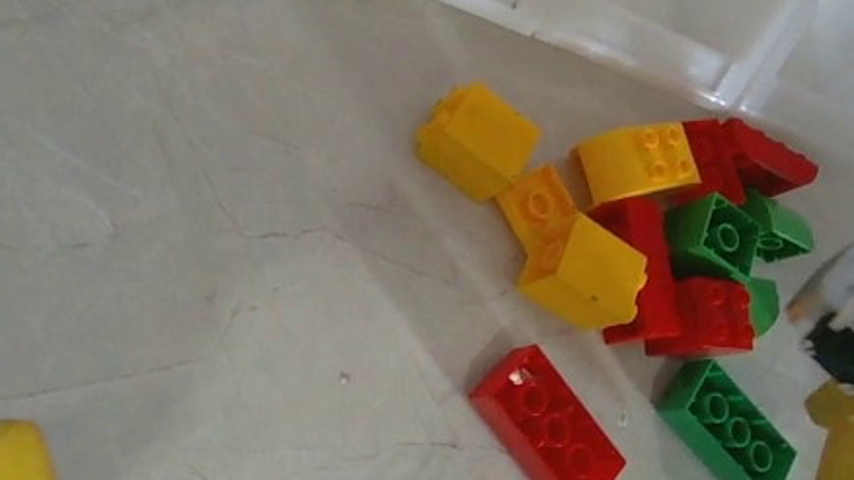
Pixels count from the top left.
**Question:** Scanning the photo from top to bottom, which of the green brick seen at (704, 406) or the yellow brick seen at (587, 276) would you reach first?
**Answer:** The yellow brick

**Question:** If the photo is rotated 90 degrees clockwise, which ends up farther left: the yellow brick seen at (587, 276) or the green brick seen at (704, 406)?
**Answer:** The green brick

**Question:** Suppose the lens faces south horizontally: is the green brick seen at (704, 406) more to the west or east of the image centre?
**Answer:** West

